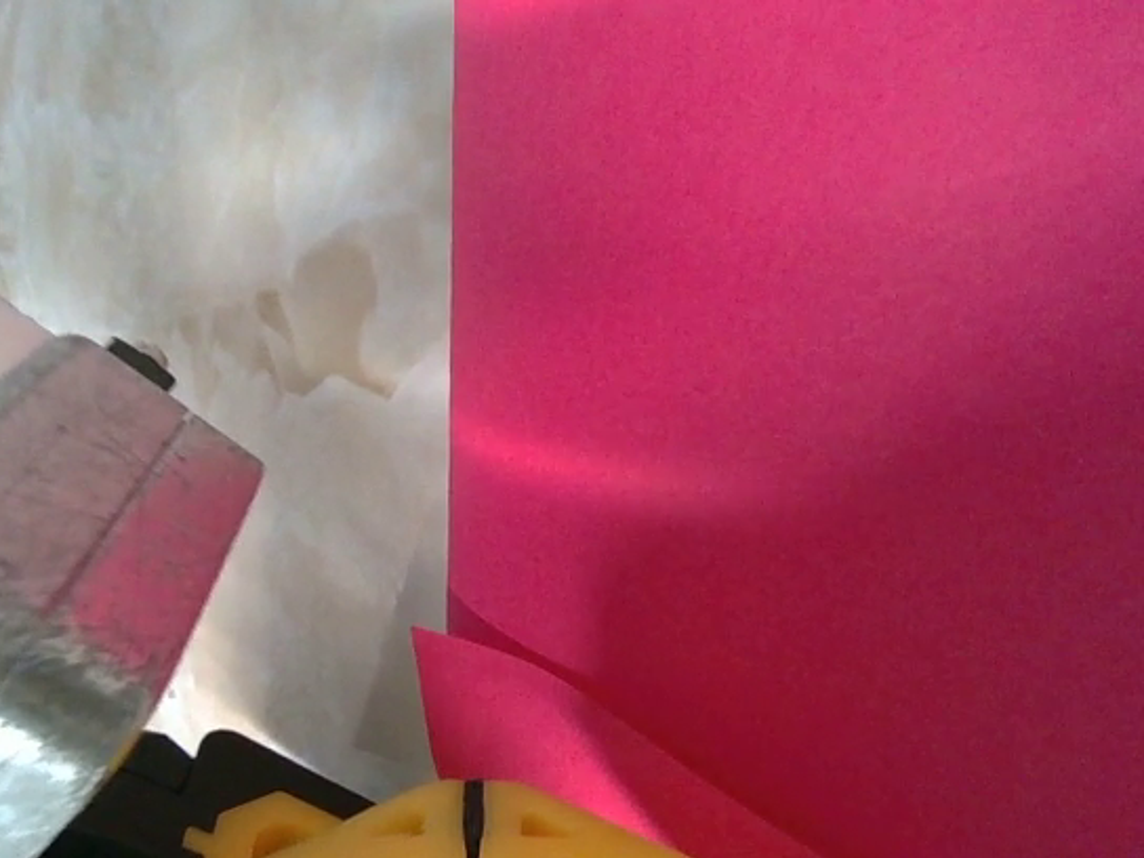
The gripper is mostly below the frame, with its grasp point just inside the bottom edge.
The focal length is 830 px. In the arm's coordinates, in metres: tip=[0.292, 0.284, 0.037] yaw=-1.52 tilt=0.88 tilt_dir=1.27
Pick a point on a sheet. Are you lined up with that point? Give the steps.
Sheet: pixel (789, 379)
Going straight down, the gripper lands at: (621, 754)
Gap right in the picture ~ 0.020 m
Gap up in the picture ~ 0.050 m
Picture right, in the arm's axes = (cos(yaw), sin(yaw)) = (cos(-1.52), sin(-1.52)) = (0.051, -0.999)
Picture up, in the arm's axes = (-sin(yaw), cos(yaw)) = (0.999, 0.051)
Move = gap right * picture right + gap up * picture up = 0.020 * (0.051, -0.999) + 0.050 * (0.999, 0.051) = (0.051, -0.017) m
Goal = tip + move = (0.292, 0.284) + (0.051, -0.017) = (0.343, 0.267) m
Distance to move = sqrt(0.051**2 + (-0.017)**2) = 0.054 m
Lined up (within 0.02 m)? 0.054 >= 0.02, so no
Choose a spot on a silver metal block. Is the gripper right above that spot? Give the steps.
Silver metal block: pixel (7, 570)
Going straight down, the gripper lands at: (621, 754)
Gap right in the picture ~ 0.003 m
Gap up in the picture ~ 0.038 m
Picture right, in the arm's axes = (cos(yaw), sin(yaw)) = (cos(-1.52), sin(-1.52)) = (0.051, -0.999)
Picture up, in the arm's axes = (-sin(yaw), cos(yaw)) = (0.999, 0.051)
Move = gap right * picture right + gap up * picture up = 0.003 * (0.051, -0.999) + 0.038 * (0.999, 0.051) = (0.038, -0.001) m
Goal = tip + move = (0.292, 0.284) + (0.038, -0.001) = (0.330, 0.283) m
Distance to move = sqrt(0.038**2 + (-0.001)**2) = 0.038 m
Lined up (within 0.02 m)? 0.038 >= 0.02, so no
